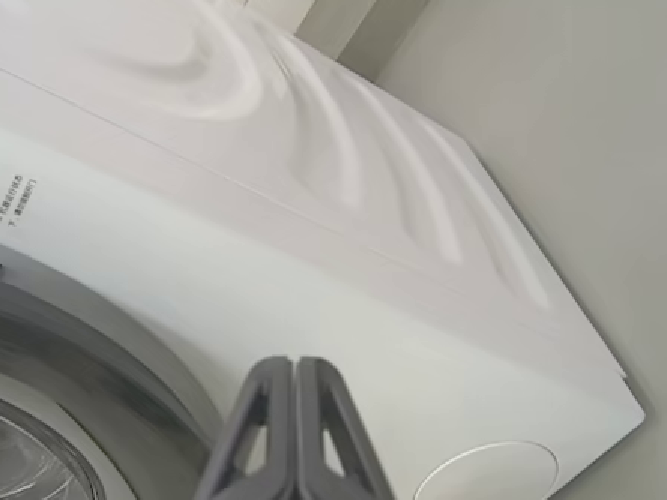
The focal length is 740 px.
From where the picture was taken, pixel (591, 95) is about 72.4 cm away.
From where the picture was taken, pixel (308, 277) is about 37.8 cm away.
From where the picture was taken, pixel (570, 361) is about 49.9 cm away.
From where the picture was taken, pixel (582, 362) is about 50.8 cm away.
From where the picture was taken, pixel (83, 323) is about 34.5 cm away.
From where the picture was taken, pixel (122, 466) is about 37.8 cm away.
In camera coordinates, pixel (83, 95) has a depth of 35.8 cm.
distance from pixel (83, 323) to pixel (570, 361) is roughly 32.0 cm
